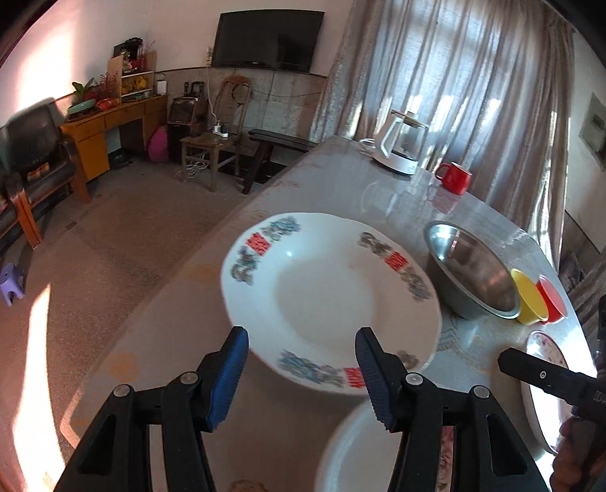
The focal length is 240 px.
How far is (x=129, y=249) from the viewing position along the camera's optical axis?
1211 millimetres

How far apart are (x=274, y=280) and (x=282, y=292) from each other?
0.013 meters

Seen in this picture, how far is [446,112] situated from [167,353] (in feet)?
6.506

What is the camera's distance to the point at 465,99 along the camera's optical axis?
1.210m

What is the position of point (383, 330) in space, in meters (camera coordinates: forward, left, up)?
(0.204, -0.075, -0.077)

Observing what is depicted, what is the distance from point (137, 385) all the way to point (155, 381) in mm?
16

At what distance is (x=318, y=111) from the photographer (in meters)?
1.707

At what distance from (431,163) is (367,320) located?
5.984 ft

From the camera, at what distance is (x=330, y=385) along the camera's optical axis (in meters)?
0.128

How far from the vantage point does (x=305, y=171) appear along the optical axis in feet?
1.537

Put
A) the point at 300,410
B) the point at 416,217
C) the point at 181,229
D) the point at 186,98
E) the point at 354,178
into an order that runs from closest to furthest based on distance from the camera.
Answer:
1. the point at 300,410
2. the point at 416,217
3. the point at 354,178
4. the point at 181,229
5. the point at 186,98

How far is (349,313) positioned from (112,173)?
2737 mm

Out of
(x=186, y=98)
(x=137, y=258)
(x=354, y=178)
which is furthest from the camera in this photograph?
(x=186, y=98)

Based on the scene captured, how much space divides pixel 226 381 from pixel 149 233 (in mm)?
1615

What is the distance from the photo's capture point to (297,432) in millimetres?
129

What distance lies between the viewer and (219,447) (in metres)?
0.109

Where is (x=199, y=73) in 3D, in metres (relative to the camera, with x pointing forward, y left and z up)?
(1.768, 1.003, 1.740)

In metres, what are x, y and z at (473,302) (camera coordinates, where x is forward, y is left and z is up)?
(0.204, -0.181, -0.055)

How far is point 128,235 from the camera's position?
50.97 inches

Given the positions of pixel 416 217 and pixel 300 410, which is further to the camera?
pixel 416 217

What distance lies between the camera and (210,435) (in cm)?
11.4

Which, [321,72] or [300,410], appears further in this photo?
[321,72]

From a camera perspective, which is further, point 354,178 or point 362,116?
point 362,116
